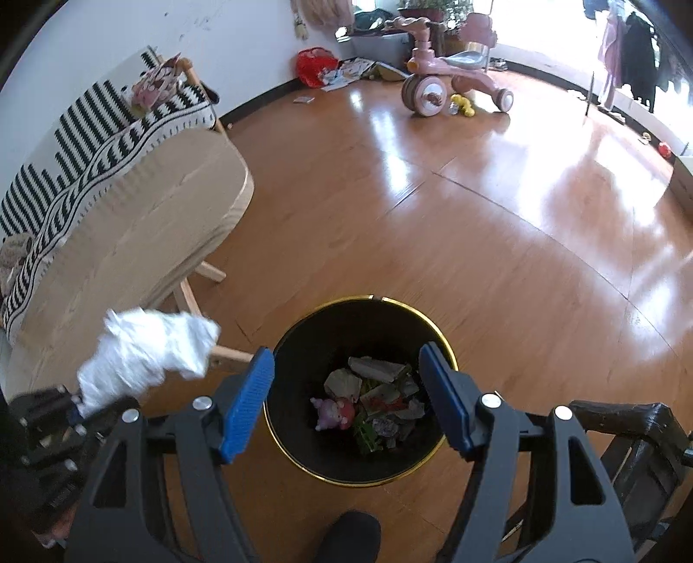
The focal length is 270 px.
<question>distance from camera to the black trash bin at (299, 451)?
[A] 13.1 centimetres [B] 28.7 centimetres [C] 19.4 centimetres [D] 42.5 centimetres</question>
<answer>[B]</answer>
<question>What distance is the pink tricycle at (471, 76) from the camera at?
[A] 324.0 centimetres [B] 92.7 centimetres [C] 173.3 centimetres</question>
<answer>[B]</answer>
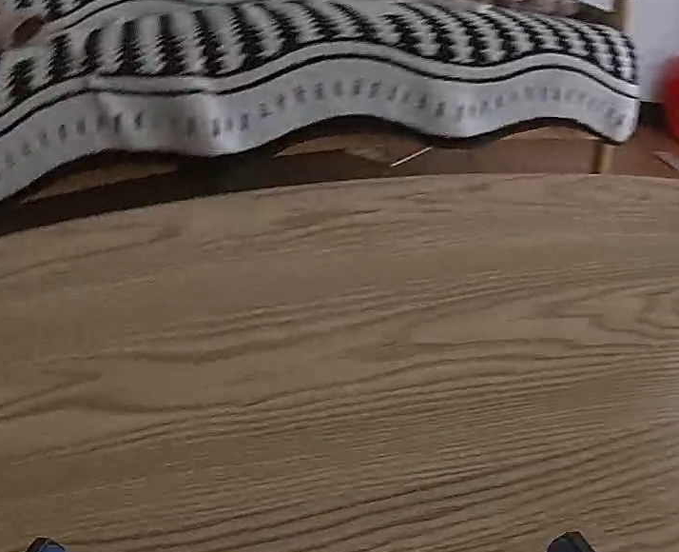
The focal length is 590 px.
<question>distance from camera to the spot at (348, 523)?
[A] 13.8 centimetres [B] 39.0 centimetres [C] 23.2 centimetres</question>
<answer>[C]</answer>
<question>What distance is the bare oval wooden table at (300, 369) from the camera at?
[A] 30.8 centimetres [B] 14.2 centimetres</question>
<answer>[A]</answer>
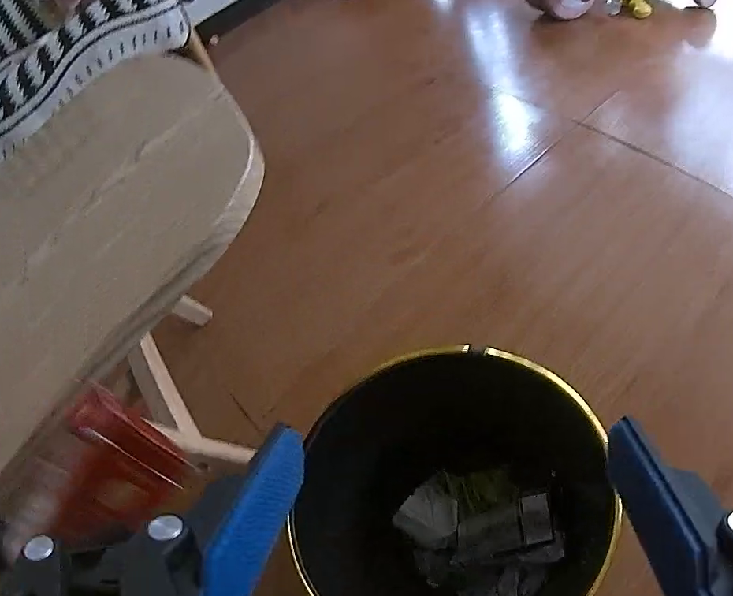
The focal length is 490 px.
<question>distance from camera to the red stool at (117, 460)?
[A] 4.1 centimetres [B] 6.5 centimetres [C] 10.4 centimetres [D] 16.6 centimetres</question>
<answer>[D]</answer>
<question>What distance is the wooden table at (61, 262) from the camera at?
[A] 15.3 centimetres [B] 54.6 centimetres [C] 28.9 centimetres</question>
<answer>[C]</answer>
